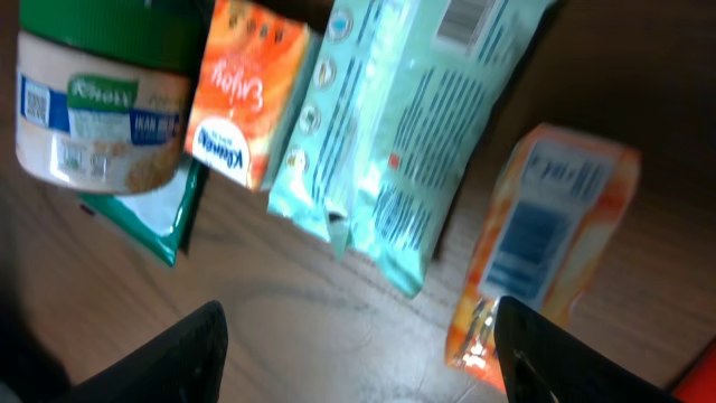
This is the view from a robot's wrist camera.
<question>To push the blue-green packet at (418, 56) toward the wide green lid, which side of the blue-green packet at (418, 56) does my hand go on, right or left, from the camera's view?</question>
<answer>right</answer>
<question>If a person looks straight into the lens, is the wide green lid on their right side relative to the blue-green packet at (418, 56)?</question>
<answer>yes</answer>
